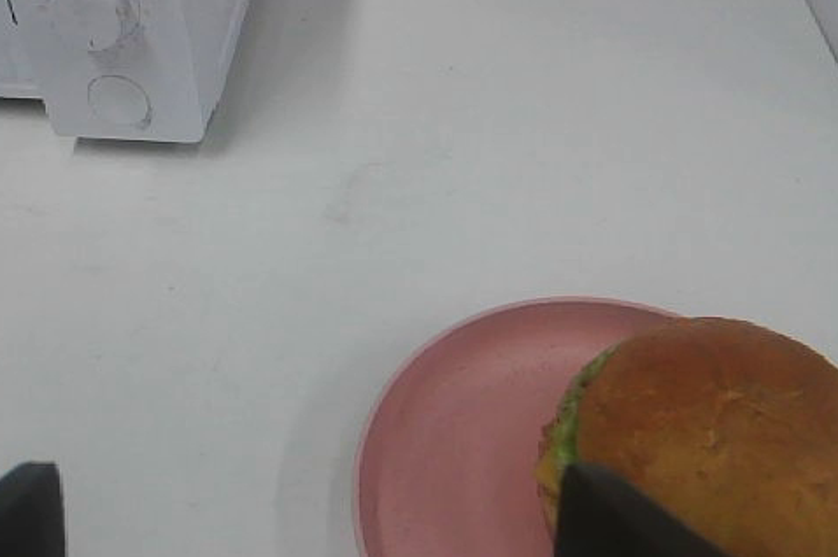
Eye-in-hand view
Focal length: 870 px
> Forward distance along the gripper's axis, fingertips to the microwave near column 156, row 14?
382 millimetres
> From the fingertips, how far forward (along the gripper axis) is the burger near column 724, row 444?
136 millimetres
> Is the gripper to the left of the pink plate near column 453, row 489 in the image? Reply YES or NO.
YES
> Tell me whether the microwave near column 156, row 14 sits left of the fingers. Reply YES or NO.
YES
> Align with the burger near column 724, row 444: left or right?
Right
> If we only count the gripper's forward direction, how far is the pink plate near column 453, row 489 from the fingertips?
214 millimetres
